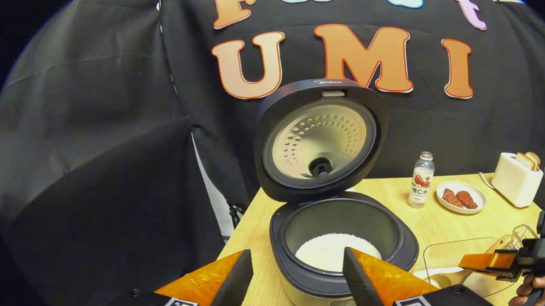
In this image, which is closer: the rice cooker @ (341,242) or the spot at (132,96)?
the rice cooker @ (341,242)

Could you work out the distance between the spot at (225,156) and the rice cooker @ (341,242)?
approximately 79.5 centimetres

From the camera's point of view, is the spot at (247,258) or the spot at (442,61) farther away?
the spot at (442,61)

Find the depth of the spot at (225,156).
approximately 104.2 centimetres

Depth-wise, the spot at (400,191) or the spot at (168,48): which comes first?
the spot at (400,191)

What's the depth to the spot at (344,15)?
approximately 56.2 centimetres

